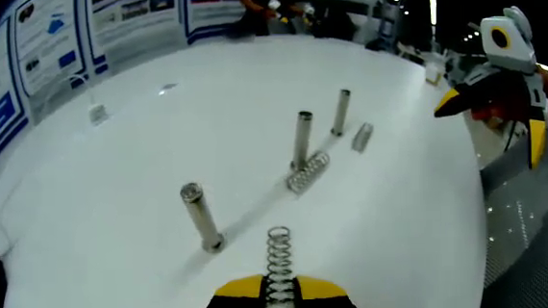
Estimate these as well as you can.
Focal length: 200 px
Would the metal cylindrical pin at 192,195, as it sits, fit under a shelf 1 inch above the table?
No
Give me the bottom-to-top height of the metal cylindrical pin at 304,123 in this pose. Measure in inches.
~2.3 inches
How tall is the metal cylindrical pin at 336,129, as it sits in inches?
~2.2 inches
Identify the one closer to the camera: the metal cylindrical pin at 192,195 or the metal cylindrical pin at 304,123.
The metal cylindrical pin at 192,195
